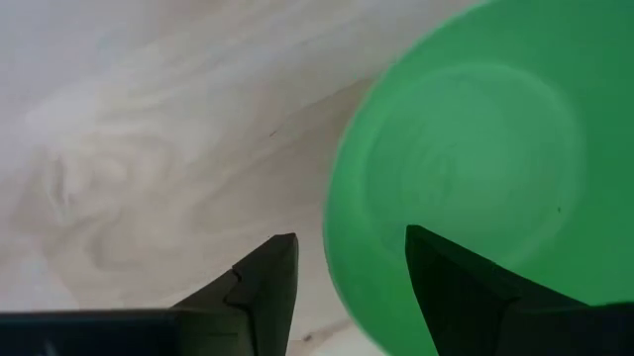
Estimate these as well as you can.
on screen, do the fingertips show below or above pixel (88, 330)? The fingertips appear above pixel (88, 330) in the photo.
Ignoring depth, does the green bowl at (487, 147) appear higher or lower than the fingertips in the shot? In the shot, the green bowl at (487, 147) appears higher than the fingertips.
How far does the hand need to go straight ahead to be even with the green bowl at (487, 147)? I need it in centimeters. Moving straight along its axis, the tool tip reaches the level of the green bowl at (487, 147) after 2.8 cm.
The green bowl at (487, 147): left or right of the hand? Relative to my fingers, the green bowl at (487, 147) is on my right.
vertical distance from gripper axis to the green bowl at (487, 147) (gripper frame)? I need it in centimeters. In the gripper's frame, the green bowl at (487, 147) sits relative to its pointing line, up or down, at 2.5 cm up.
